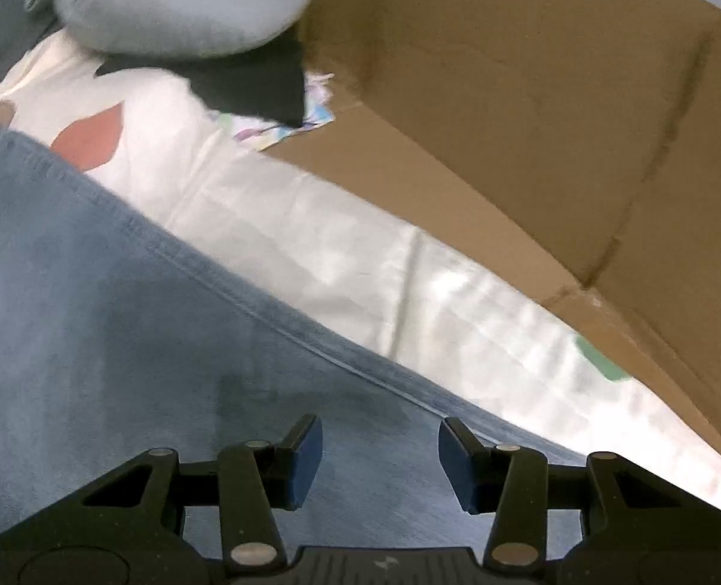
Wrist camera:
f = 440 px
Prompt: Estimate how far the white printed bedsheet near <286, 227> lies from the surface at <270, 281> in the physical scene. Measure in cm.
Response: ~4.7 cm

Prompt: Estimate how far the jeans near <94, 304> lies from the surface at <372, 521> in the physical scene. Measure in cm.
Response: ~19.5 cm

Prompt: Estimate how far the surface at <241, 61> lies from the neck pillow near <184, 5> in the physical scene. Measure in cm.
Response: ~8.2 cm

